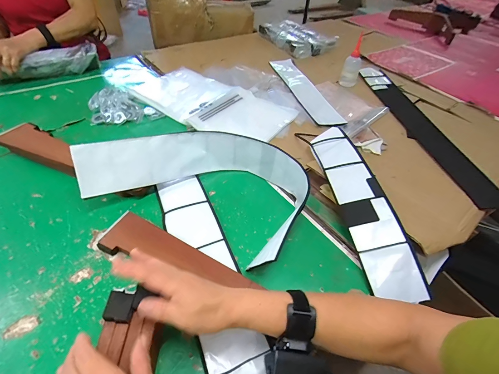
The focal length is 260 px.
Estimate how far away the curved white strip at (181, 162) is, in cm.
54.2
